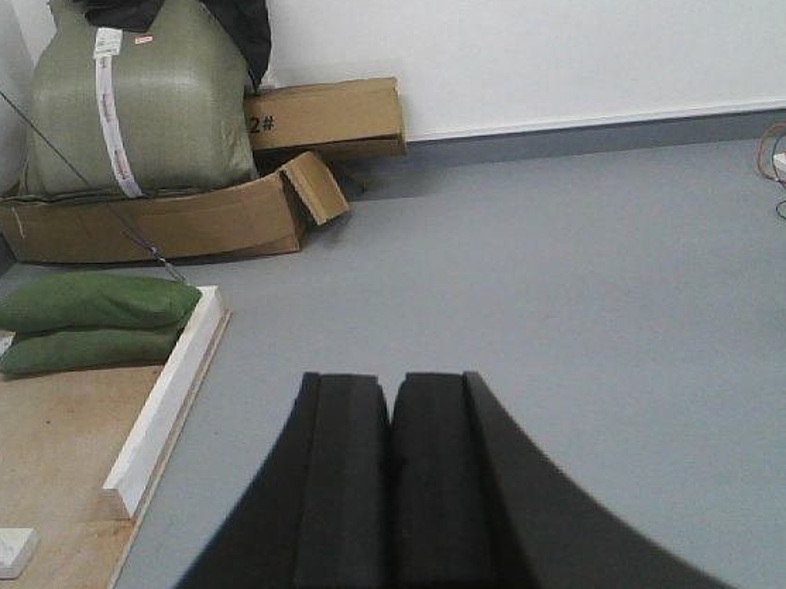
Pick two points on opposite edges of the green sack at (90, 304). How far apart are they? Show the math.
Real size ≈ 13.3 cm
Edge pixels: (89, 271), (91, 326)
Size in the image = √((91 − 89)² + (326 − 271)²) = 55 px
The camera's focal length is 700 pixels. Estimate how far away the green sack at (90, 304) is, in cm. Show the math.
Depth = focal length × real size / size in the image = 700 × 13.3 / 55 = 169.3 cm
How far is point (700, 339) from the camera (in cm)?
152.9
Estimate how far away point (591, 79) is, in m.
2.349
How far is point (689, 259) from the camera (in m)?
1.814
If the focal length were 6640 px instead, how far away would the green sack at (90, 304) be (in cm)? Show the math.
Depth = focal length × real size / size in the image = 6640 × 13.3 / 55 = 1605.7 cm
